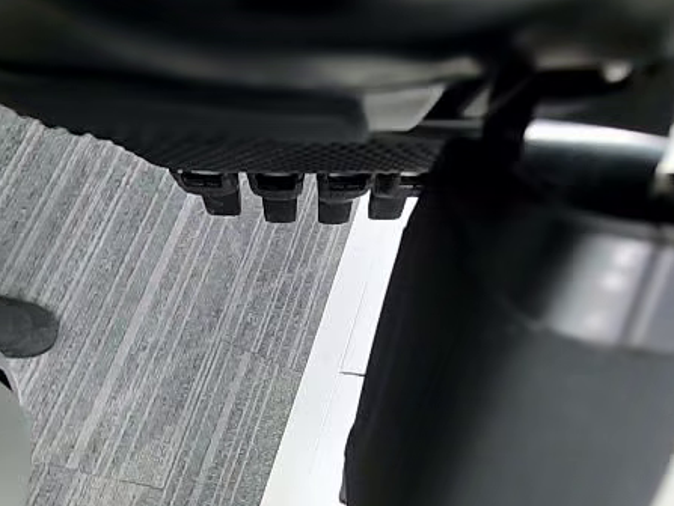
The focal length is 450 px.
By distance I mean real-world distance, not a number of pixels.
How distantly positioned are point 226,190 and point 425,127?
2.58 inches

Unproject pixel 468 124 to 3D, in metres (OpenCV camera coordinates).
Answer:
(0.018, -0.018, 0.065)

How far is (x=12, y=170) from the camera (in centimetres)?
52.5

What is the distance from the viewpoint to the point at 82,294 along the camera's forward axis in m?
0.552

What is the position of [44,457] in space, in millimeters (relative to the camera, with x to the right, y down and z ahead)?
(-352, 246, 506)

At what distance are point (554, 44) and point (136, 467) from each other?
66.3 cm

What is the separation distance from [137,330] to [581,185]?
0.623 meters

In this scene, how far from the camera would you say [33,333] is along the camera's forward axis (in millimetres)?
505

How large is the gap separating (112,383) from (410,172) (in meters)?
0.593

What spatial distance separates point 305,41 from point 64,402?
2.021 ft

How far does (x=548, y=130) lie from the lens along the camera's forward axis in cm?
5.0

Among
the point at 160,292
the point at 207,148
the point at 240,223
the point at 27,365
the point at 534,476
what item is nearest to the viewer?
the point at 534,476

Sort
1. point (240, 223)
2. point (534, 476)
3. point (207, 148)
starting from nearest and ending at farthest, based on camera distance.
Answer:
point (534, 476) → point (207, 148) → point (240, 223)

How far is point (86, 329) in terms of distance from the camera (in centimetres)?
55.0

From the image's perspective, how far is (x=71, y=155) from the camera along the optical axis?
56.6 centimetres

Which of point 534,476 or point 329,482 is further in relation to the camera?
point 329,482

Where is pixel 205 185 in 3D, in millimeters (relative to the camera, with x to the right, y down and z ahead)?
(-33, -17, 113)

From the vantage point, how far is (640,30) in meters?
0.050

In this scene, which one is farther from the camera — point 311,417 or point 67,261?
point 311,417

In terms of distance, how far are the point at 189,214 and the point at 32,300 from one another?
230 millimetres

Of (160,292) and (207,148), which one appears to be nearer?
(207,148)

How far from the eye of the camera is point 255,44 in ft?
0.171

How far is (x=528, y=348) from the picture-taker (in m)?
0.045
